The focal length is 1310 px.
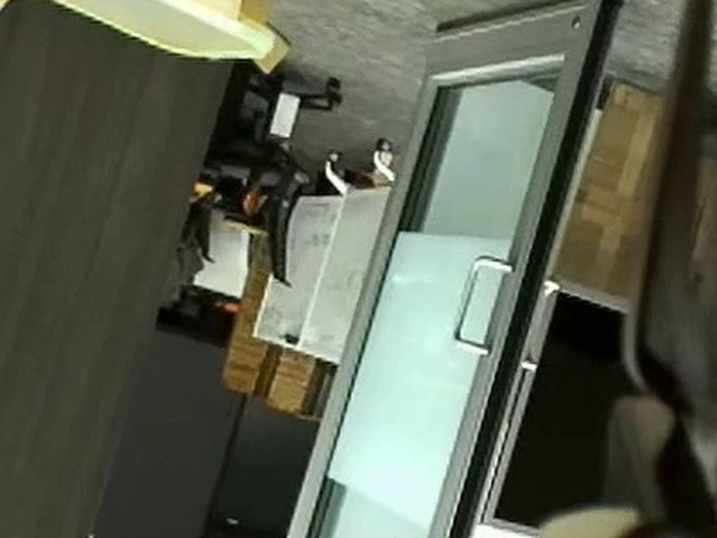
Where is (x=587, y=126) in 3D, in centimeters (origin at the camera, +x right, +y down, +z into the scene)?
(65.8, -40.7, 375.1)

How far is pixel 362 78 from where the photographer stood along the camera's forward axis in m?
5.219

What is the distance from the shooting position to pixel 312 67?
5.386m

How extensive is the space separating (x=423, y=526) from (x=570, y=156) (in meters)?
1.124

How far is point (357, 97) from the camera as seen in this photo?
529.5cm

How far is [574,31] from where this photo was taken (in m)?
3.843

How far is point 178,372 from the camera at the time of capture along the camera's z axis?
191.09 inches

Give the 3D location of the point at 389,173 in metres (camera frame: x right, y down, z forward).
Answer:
(0.120, -0.342, 4.764)

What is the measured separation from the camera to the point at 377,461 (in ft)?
13.092

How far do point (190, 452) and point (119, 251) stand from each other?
361.9 centimetres

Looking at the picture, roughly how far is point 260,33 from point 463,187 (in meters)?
3.233

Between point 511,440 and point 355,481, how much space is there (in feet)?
1.805

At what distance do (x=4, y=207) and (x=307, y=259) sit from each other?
3.856 meters

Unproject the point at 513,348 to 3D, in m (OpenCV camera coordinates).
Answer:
(0.432, 0.222, 3.612)

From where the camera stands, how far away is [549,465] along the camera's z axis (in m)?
3.819

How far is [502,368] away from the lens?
141.72 inches

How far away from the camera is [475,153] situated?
413.8cm
